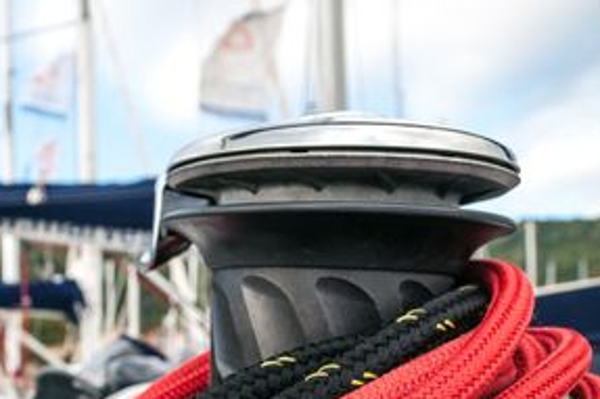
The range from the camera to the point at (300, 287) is 49.9 cm.
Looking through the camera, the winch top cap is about 47.2 cm away.
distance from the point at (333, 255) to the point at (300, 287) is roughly 1.7 cm
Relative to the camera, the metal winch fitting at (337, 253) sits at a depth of 48.9 cm.
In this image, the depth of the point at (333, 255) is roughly 49.0 cm.
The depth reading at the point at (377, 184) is 48.3 cm.
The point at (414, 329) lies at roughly 48.5 cm from the camera.
